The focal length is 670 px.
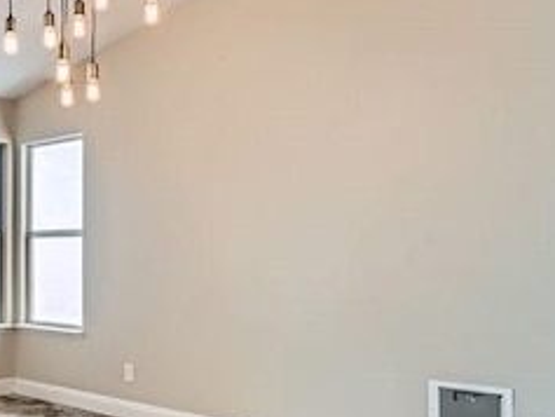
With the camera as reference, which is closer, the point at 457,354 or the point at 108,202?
the point at 457,354

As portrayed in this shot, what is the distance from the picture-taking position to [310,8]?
4189 mm

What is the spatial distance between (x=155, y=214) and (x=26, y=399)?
2.01m

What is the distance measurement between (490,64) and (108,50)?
2.64 m

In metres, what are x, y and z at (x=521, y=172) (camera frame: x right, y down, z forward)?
(1.10, -0.16, 3.60)

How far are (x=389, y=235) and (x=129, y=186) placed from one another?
1941 millimetres

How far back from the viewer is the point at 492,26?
3.69 metres

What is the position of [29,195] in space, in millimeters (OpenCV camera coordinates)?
(-2136, -116, 5465)

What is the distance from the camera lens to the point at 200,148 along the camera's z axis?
4.55 metres

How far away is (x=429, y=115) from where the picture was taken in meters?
3.82

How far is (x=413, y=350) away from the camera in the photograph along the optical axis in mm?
3806

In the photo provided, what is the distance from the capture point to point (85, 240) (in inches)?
199

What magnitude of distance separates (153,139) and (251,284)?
129 cm

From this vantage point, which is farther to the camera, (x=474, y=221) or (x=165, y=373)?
(x=165, y=373)

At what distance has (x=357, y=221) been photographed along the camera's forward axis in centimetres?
399

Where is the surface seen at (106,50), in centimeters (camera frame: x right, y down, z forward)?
(-130, -118, 495)

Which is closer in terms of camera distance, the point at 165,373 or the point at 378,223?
the point at 378,223

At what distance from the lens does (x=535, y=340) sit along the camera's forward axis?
354 centimetres

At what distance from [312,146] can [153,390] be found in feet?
6.70

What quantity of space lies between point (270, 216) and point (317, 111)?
68 cm

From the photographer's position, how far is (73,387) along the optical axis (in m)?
5.05
